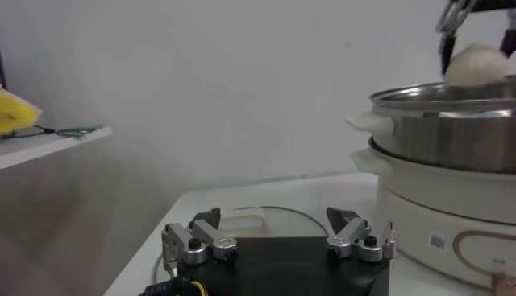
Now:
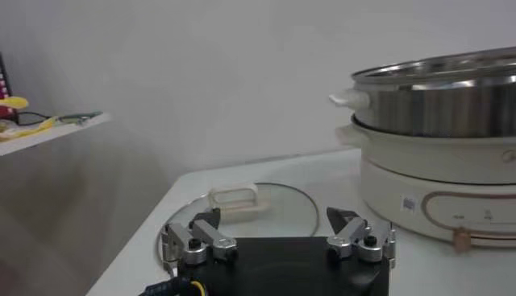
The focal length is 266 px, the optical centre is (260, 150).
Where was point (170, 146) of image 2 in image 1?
[173, 163]
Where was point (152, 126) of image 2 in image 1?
[155, 142]
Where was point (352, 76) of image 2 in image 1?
[371, 97]
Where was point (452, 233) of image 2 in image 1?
[491, 279]
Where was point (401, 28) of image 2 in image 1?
[415, 49]
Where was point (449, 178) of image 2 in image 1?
[486, 217]
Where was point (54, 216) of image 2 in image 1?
[47, 232]
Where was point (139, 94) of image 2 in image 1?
[144, 108]
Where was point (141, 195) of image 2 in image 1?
[140, 213]
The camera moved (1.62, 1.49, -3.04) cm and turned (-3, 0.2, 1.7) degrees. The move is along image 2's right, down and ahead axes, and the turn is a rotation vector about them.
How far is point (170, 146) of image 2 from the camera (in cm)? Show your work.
Same point in image 1: (173, 163)
Lens distortion: small
Without the rotation = (173, 163) rotated by (3, -0.2, -1.7) degrees = (172, 152)
Disparity in y = 152 − 146 = 6 px, too small to triangulate
Depth ≈ 76.3 cm
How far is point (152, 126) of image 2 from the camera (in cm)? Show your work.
Same point in image 1: (155, 142)
Lens distortion: small
Without the rotation = (155, 142) rotated by (3, -0.2, -1.7) degrees = (153, 131)
Disparity in y = 131 − 126 = 5 px, too small to triangulate
Depth ≈ 74.7 cm
